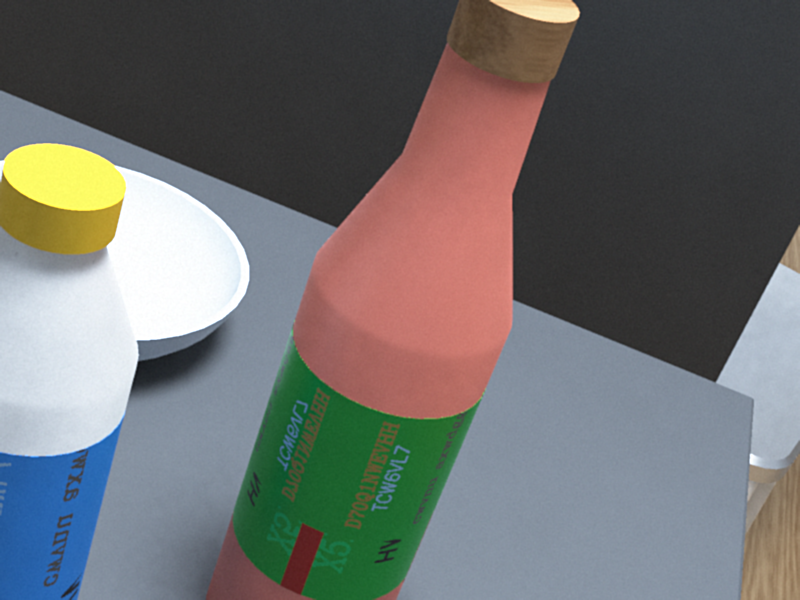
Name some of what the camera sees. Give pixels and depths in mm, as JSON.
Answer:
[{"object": "bottle", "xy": [397, 330], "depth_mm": 382}]

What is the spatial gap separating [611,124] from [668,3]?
78 mm

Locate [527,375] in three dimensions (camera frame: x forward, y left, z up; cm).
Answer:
(64.7, -5.8, -3.4)

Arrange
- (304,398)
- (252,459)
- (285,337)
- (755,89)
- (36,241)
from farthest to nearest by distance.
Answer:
(755,89) > (285,337) > (252,459) > (304,398) > (36,241)

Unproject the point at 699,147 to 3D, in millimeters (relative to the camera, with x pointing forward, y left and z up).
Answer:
(810, -171, 87)

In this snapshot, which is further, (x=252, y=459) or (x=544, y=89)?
(x=252, y=459)

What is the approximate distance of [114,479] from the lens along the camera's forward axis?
510 mm

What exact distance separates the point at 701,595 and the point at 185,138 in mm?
473

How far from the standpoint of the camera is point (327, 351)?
1.295 feet

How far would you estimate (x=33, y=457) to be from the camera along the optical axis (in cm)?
36.3

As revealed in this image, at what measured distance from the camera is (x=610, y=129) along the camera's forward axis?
81.8 cm

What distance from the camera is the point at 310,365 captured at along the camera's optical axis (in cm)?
40.1

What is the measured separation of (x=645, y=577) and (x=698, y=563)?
0.098 feet

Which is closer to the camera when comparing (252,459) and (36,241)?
(36,241)

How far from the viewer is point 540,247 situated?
0.865m

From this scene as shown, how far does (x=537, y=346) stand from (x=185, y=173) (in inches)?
7.63

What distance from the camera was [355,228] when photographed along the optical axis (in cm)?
39.0

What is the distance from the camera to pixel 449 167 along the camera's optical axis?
371 millimetres
